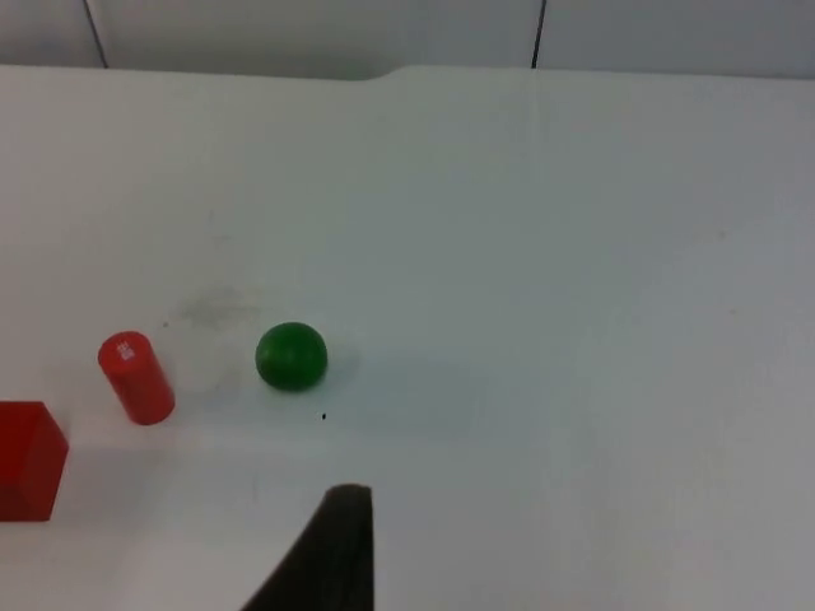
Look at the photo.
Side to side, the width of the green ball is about 4.4 centimetres.
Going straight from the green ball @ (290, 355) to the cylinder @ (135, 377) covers 8.8 centimetres.
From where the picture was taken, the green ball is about 46.6 centimetres away.
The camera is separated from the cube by 40.8 centimetres.
